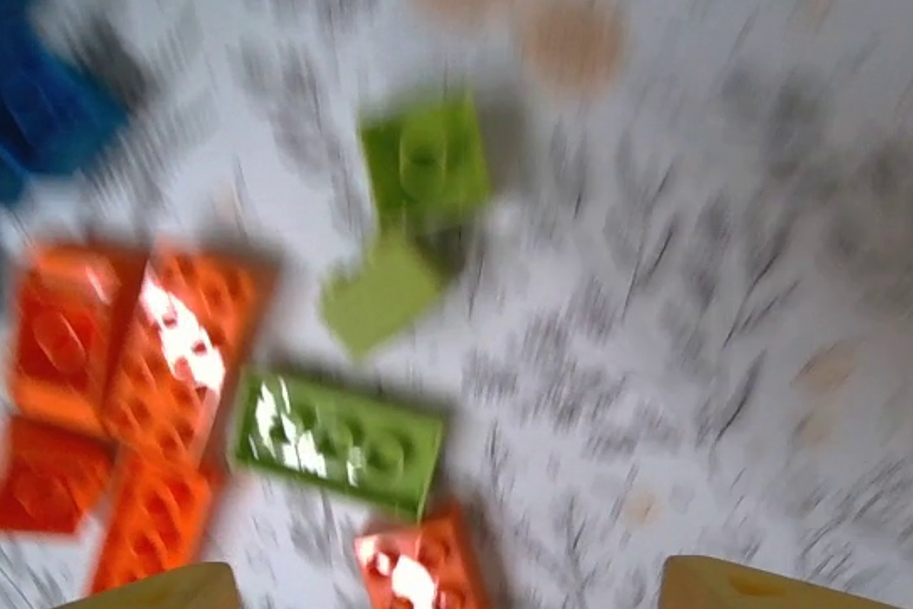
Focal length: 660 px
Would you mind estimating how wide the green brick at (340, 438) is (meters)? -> That'd be about 0.035 m.
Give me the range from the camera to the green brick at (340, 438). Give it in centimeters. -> Approximately 20.5 cm.
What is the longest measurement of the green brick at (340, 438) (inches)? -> Roughly 2.6 in at its longest.
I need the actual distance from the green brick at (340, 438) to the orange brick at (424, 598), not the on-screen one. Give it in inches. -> Roughly 2.2 in in a straight line.
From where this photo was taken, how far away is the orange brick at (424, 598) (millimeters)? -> Looks like 202 mm.
